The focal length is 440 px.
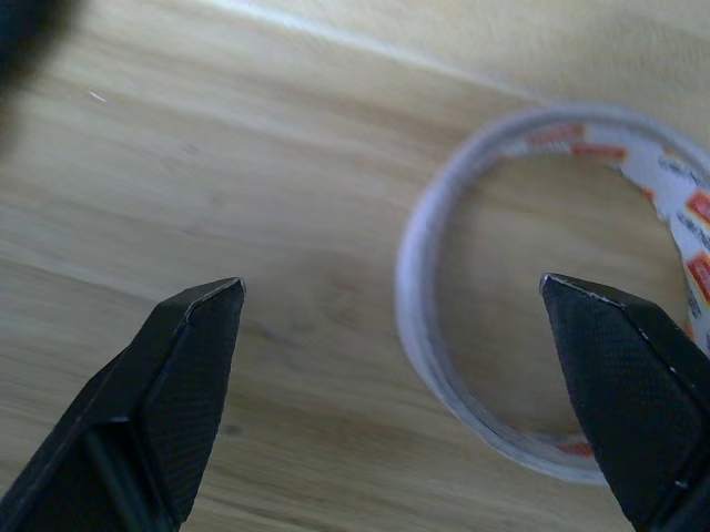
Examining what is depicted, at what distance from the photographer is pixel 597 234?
0.412ft

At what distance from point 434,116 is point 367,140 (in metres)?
0.021

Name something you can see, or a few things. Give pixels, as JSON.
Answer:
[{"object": "tape", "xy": [533, 278]}]

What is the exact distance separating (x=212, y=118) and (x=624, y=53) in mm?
127

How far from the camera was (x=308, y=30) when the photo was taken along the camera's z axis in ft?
0.412

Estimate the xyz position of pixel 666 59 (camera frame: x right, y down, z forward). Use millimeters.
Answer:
(100, -65, 136)

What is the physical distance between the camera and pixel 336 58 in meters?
0.126

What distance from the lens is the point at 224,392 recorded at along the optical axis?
3.49 inches

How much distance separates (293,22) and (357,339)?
0.303ft

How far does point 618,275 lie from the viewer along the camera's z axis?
0.410 feet

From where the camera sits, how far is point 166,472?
0.063m

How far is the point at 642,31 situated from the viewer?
0.136 metres

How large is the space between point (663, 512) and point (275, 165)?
110 mm

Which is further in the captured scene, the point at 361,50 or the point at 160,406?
the point at 361,50

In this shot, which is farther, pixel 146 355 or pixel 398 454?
pixel 398 454

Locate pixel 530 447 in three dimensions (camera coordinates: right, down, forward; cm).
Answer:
(4.5, 4.5, 10.7)

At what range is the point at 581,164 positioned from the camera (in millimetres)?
127
